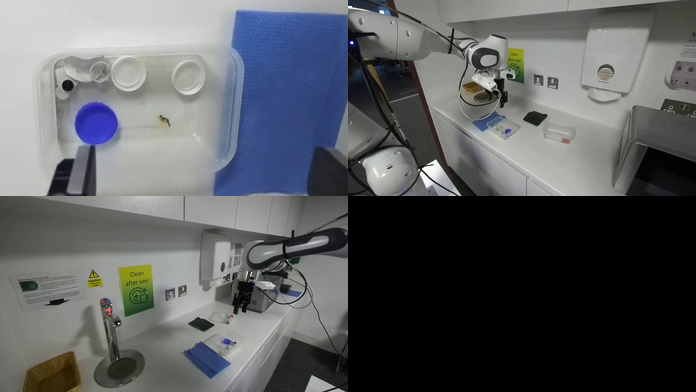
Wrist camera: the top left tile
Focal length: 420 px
The breadth of the round blue cap at [96, 123] is about 1.5 inches.
The estimated depth of the round blue cap at [96, 123] from the camera is 14.8 inches.
